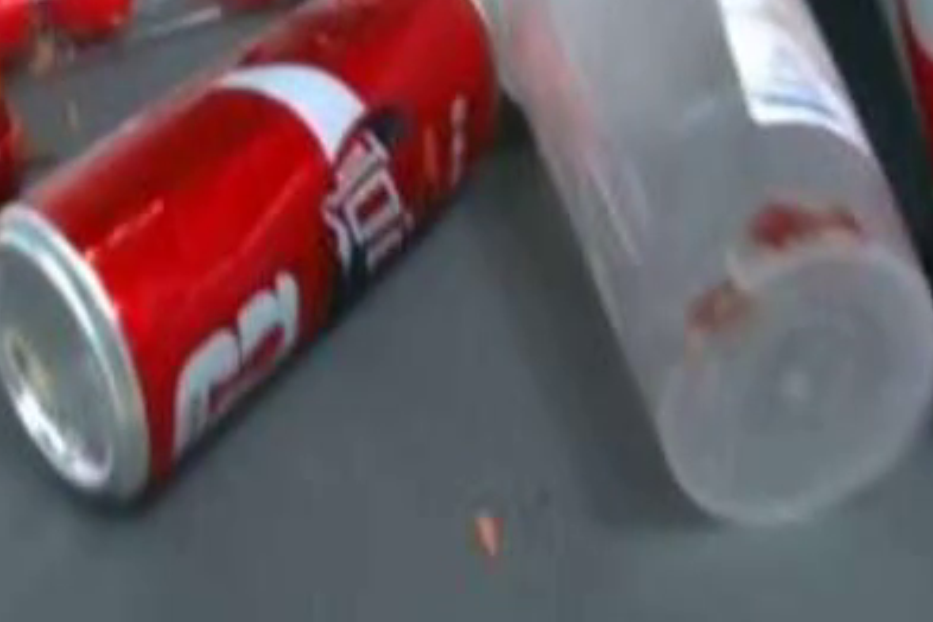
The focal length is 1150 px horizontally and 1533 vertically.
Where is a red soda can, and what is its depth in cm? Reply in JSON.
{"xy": [172, 267], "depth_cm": 21.9}
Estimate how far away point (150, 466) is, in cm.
21.7
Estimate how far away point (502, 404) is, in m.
0.238
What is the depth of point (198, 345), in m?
0.219
